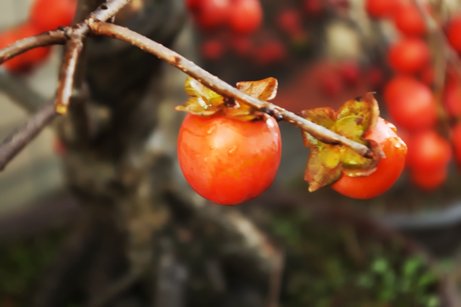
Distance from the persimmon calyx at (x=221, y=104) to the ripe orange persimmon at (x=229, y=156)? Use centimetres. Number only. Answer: 1.5
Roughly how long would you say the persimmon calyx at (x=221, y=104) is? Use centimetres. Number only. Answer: 2.8
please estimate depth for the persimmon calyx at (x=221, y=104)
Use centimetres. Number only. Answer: 15.6
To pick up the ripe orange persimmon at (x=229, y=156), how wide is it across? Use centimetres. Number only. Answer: 2.8
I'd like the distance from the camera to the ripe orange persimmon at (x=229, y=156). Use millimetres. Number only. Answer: 153
